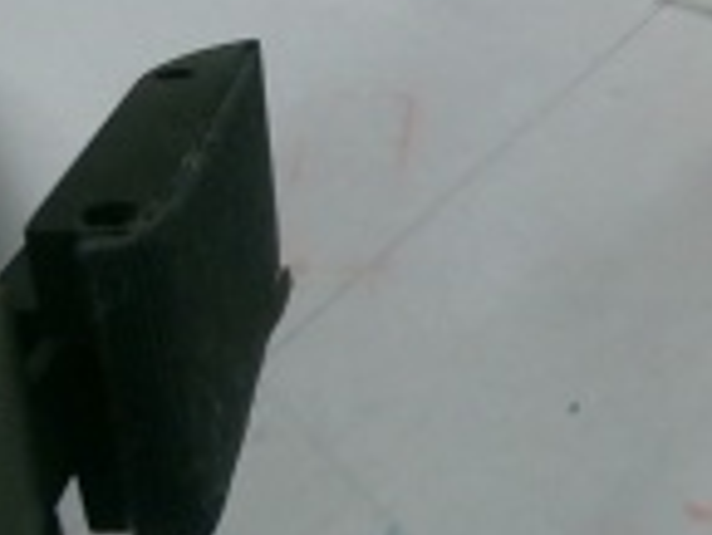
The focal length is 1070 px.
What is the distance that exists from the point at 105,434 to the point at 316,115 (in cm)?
15.8

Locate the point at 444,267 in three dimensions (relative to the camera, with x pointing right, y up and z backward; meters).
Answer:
(0.018, 0.000, -0.213)

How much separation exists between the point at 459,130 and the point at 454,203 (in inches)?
0.71

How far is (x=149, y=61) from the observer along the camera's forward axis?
253mm

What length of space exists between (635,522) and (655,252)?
5.3 cm

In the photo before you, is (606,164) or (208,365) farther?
(606,164)

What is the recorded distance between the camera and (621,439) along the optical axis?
0.624ft

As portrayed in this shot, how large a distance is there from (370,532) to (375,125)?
87 mm

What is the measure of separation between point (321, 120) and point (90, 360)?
15.7 cm

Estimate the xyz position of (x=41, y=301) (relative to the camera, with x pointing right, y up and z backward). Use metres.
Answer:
(-0.023, -0.002, -0.084)

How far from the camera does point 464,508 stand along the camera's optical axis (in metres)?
0.19

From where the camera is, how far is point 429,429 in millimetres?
199

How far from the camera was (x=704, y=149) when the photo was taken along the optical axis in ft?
0.70

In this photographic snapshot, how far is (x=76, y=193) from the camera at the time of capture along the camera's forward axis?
0.282 feet

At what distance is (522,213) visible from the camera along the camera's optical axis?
8.46 inches

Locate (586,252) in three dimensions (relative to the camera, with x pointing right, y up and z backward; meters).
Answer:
(0.046, 0.003, -0.208)

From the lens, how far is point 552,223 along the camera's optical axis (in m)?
0.21

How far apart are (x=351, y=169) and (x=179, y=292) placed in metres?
0.15

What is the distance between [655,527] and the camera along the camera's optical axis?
0.18m
